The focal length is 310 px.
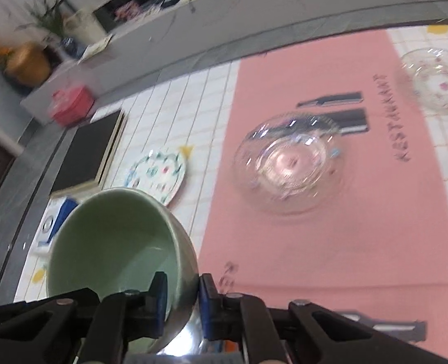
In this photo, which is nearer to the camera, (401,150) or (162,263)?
(162,263)

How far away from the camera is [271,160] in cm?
40.3

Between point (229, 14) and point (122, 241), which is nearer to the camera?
point (122, 241)

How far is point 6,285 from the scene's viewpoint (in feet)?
4.043

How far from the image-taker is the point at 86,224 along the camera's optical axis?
0.162m

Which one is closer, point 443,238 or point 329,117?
point 443,238

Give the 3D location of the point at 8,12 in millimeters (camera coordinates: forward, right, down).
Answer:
(1548, -1468, -1274)

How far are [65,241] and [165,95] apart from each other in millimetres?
525

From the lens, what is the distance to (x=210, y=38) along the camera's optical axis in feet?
4.949

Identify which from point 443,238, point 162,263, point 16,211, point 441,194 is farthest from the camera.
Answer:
point 16,211

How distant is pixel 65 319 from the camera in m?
0.070

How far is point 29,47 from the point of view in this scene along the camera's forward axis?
1727 millimetres

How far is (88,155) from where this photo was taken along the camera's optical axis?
1.923 ft

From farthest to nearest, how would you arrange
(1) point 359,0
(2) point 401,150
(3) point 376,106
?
(1) point 359,0
(3) point 376,106
(2) point 401,150

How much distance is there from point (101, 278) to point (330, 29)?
1429mm

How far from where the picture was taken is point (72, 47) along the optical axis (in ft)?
5.487

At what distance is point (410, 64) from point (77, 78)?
1945mm

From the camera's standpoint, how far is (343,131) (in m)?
0.379

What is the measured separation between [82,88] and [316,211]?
1.914m

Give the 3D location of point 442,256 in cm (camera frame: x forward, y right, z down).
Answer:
(24.0, 21.8, 6.6)

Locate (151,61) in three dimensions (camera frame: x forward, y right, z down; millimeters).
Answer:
(1666, -399, -710)

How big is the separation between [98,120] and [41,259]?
33.8 cm

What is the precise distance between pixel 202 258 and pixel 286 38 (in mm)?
1279
